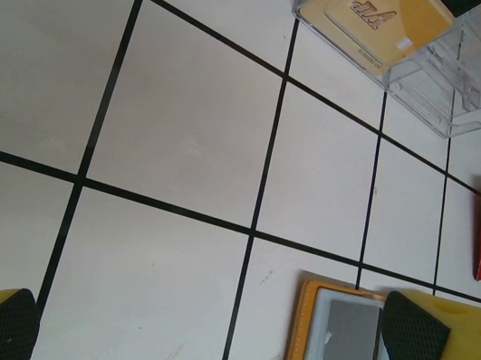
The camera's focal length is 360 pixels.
Seen from the wrist camera, the holder at [302, 346] is offset from the fingertips by 0.056m right.
Seen from the wrist camera, the grey card at [351, 332] is offset from the fingertips by 0.093m right.
In the wrist camera frame, the gripper points at the grey card at [351, 332] by going down.
